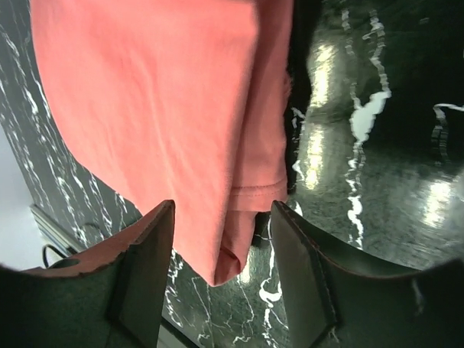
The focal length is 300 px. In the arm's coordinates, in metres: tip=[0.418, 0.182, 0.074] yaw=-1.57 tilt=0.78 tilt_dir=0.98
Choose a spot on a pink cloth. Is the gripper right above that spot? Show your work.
Pink cloth: pixel (162, 72)
Spot straight below the gripper: (277, 168)
Offset right in the image ≈ -0.077 m
Offset up in the image ≈ 0.053 m
Image right, in the arm's axes = (cos(yaw), sin(yaw)) = (cos(-1.57), sin(-1.57)) = (0.001, -1.000)
Image up, in the arm's axes = (-sin(yaw), cos(yaw)) = (1.000, 0.001)
Move = offset right · image right + offset up · image up = -0.077 · (0.001, -1.000) + 0.053 · (1.000, 0.001) = (0.053, 0.077) m
Goal = tip + move = (0.418, 0.182) + (0.053, 0.077) = (0.471, 0.259) m
Length of the move = √(0.053² + 0.077²) = 0.093 m
Lined up (within 0.02 m)? 0.093 ≥ 0.02, so no
